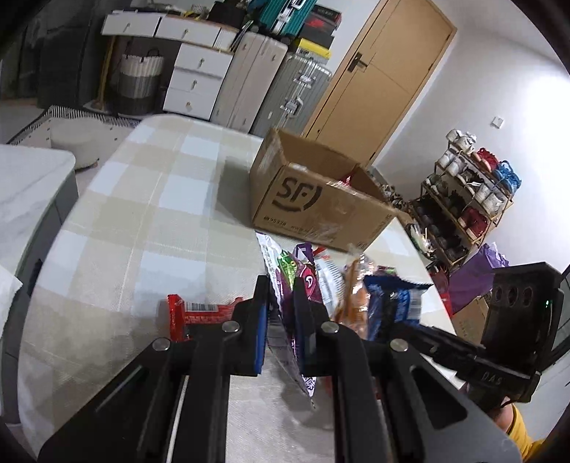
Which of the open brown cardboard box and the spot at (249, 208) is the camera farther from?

the spot at (249, 208)

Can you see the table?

yes

